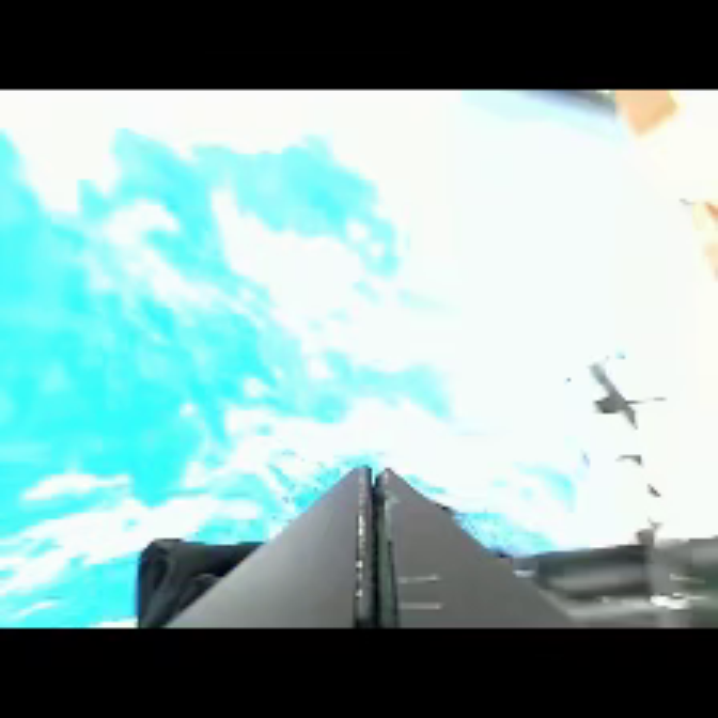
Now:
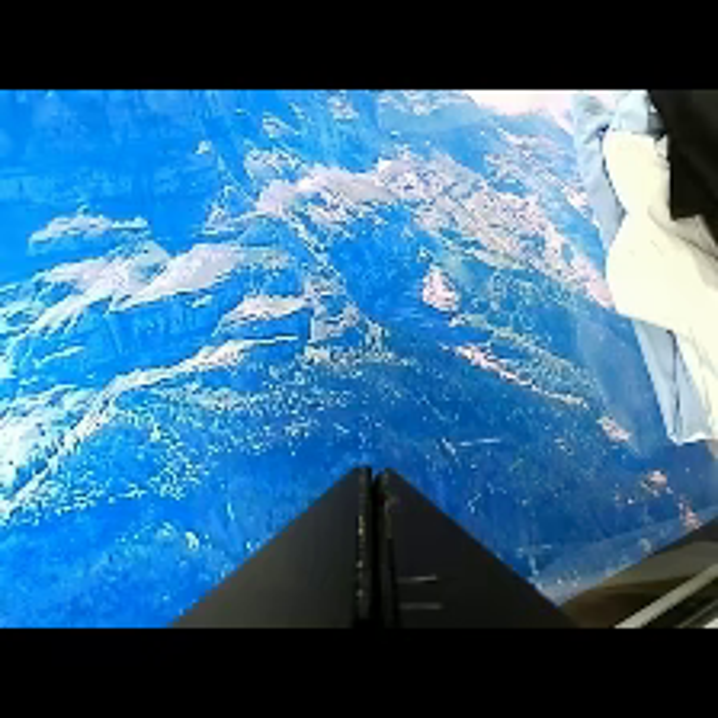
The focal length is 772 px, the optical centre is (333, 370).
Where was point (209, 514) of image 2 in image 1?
out of view
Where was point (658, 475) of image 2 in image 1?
out of view
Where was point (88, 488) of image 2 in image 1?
out of view
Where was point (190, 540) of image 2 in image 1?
out of view
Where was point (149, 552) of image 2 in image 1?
out of view
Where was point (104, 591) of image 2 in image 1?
out of view
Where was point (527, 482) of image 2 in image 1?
out of view
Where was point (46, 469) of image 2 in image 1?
out of view
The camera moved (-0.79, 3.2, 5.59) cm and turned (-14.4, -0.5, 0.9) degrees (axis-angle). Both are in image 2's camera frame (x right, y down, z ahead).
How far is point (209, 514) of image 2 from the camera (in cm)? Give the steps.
In image 1: out of view, so can't triangulate
Depth ≈ 47.7 cm
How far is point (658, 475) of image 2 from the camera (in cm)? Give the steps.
In image 1: out of view, so can't triangulate
Depth ≈ 65.3 cm
